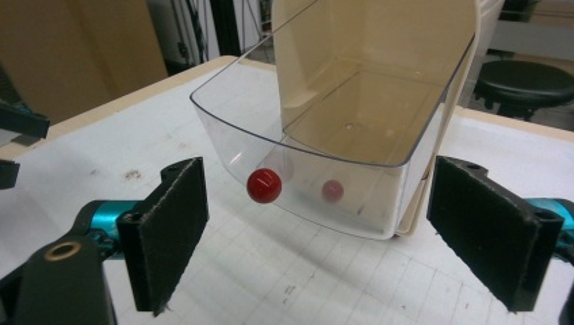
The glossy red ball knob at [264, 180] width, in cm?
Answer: 1.6 cm.
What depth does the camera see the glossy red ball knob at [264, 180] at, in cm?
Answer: 14.0 cm.
